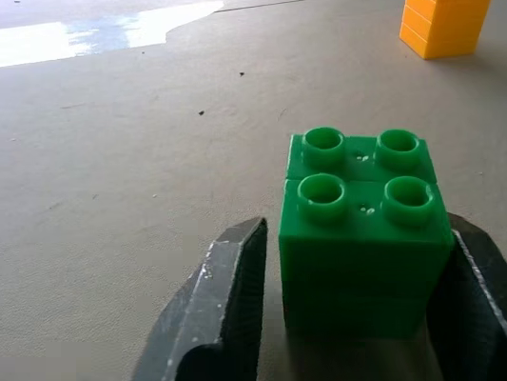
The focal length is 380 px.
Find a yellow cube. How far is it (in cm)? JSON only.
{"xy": [447, 14], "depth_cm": 18.7}
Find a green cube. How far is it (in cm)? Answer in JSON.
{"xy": [364, 233], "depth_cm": 7.3}
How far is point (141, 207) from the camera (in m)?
0.121
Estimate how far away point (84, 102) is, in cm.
16.9
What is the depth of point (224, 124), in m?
0.154
